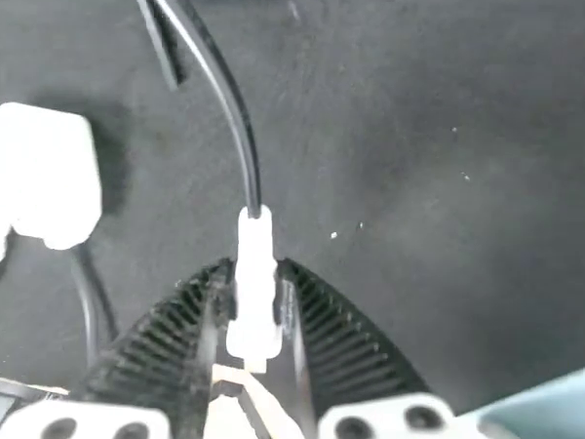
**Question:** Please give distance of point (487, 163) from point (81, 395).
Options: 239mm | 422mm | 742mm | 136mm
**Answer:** 136mm

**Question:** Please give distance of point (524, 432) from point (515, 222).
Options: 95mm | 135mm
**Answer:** 135mm

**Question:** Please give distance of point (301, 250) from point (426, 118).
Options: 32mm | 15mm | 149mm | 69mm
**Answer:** 69mm

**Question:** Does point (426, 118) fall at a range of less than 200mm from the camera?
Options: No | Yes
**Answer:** Yes

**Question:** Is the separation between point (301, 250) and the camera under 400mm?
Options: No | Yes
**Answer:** Yes

